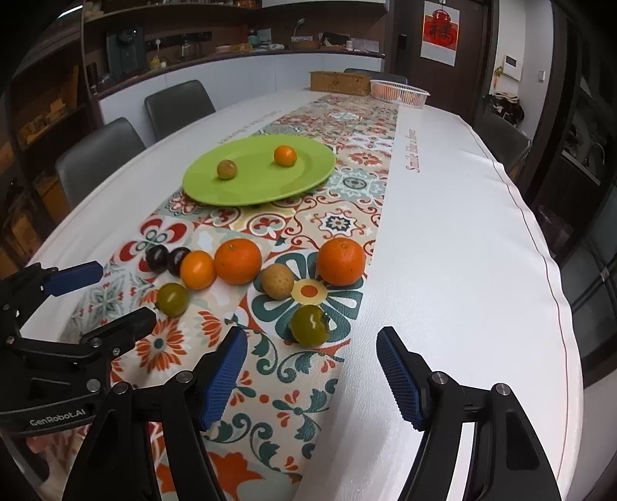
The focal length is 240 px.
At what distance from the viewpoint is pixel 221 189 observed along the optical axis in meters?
0.288

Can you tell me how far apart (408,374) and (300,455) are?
96 millimetres

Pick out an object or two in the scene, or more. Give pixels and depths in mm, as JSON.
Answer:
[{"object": "green plate", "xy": [308, 169], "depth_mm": 306}, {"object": "tan fruit", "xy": [278, 280], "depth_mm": 175}, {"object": "small greenish-brown fruit", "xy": [227, 169], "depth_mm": 292}]

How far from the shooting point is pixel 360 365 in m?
0.155

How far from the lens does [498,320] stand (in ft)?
0.564

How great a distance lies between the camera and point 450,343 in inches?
6.38

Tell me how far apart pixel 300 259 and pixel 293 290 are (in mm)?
34

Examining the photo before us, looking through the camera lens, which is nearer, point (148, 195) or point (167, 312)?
point (167, 312)

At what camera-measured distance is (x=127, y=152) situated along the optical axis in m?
0.627

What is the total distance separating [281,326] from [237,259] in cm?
6.2

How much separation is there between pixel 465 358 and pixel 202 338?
21.0 centimetres

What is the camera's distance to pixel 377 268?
21.0cm

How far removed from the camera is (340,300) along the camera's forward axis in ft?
0.617

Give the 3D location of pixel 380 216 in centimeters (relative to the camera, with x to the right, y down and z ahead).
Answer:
(7.8, -5.5, 25.9)

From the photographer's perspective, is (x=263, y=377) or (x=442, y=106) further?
(x=442, y=106)

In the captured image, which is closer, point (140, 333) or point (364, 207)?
point (140, 333)

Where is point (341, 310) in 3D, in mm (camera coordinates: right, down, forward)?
(23, 35, 183)

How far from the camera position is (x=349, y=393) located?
142 mm
